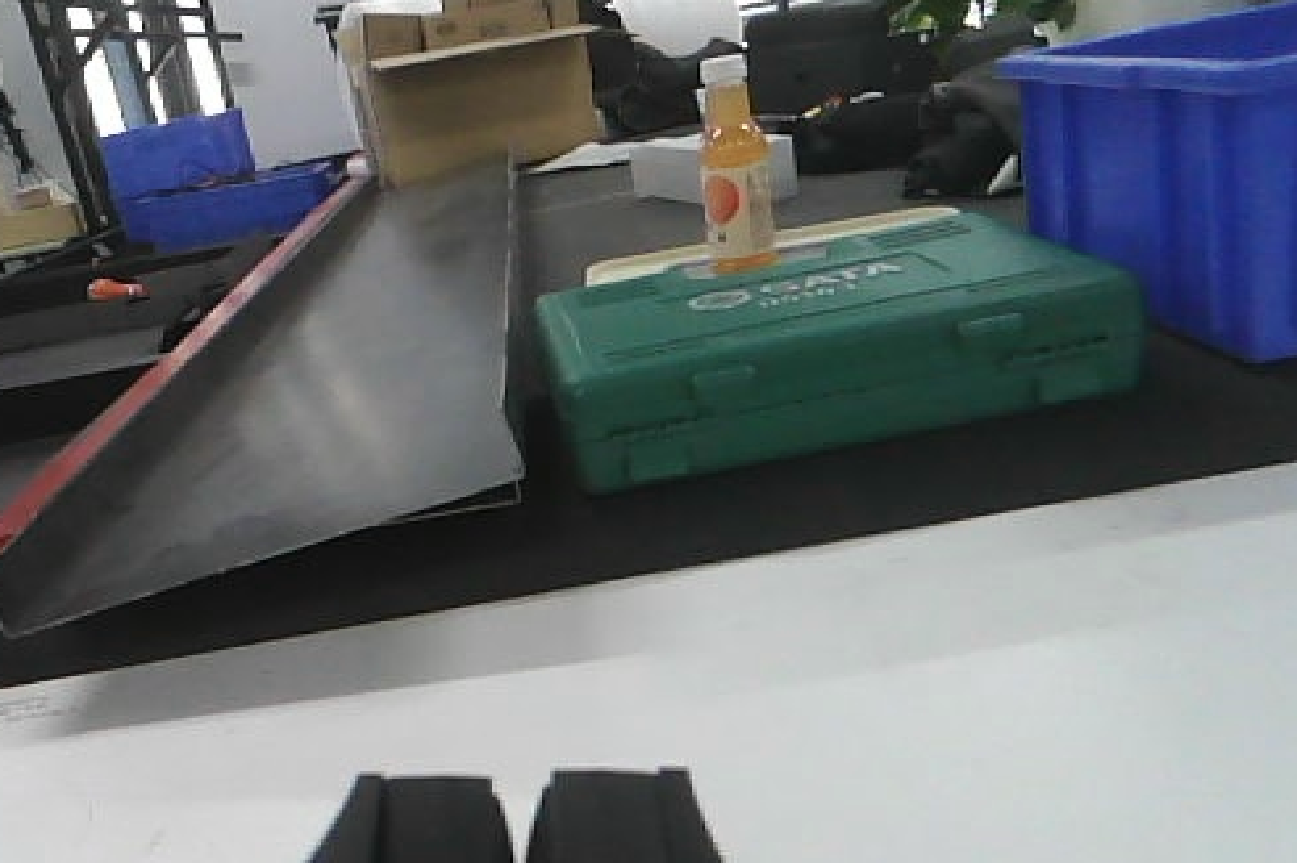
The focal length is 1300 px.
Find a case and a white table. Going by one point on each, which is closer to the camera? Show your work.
Case: pixel (837, 340), depth ≈ 76.0 cm
White table: pixel (1024, 722), depth ≈ 55.0 cm
Compare the depths: 55.0 < 76.0
Closer: white table
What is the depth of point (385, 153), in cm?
266.9
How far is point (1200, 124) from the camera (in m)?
0.756
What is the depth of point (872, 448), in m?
0.782
